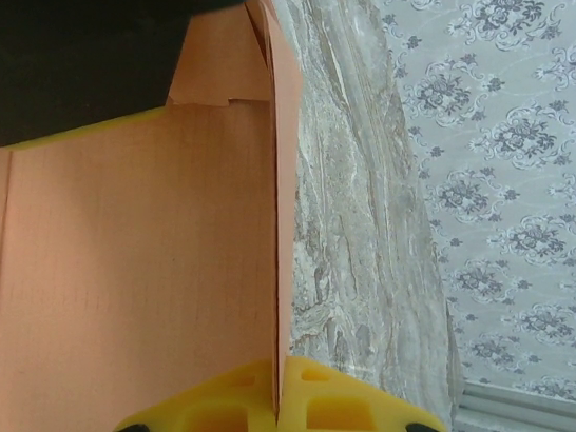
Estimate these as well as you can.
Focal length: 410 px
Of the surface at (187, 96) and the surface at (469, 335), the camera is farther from the surface at (469, 335).
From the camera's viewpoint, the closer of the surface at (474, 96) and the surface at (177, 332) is the surface at (177, 332).
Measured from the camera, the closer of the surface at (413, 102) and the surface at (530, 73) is the surface at (530, 73).
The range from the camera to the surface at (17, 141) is 0.083 meters.
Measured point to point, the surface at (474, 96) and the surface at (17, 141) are 0.414 meters apart.
